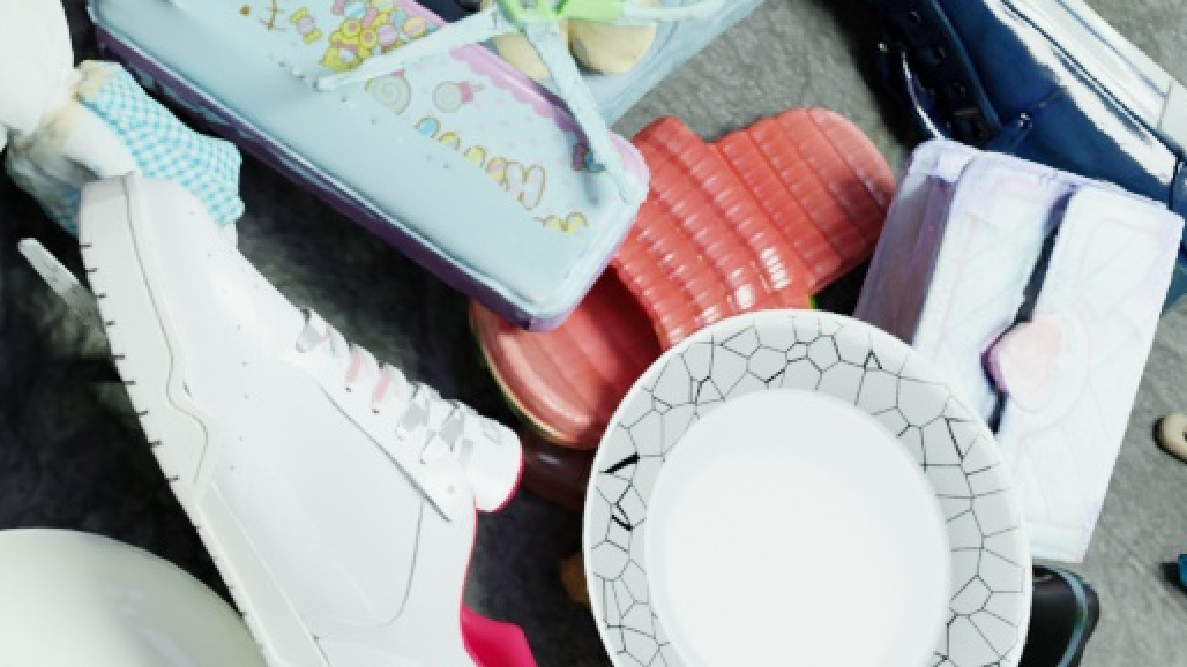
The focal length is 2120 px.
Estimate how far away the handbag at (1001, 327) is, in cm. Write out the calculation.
Edges: (1145, 196), (1035, 562)
True size across the line of sight ~ 16.0 cm
Size in pixels = sqrt((1145 - 1035)**2 + (562 - 196)**2) = 382 px
Distance = focal length * true size / size in pixels = 2120 * 16.0 / 382 = 88.8 cm
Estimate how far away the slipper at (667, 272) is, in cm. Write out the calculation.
Edges: (489, 374), (860, 127)
True size across the line of sight ~ 18.1 cm
Size in pixels = sqrt((860 - 489)**2 + (374 - 127)**2) = 446 px
Distance = focal length * true size / size in pixels = 2120 * 18.1 / 446 = 86.0 cm
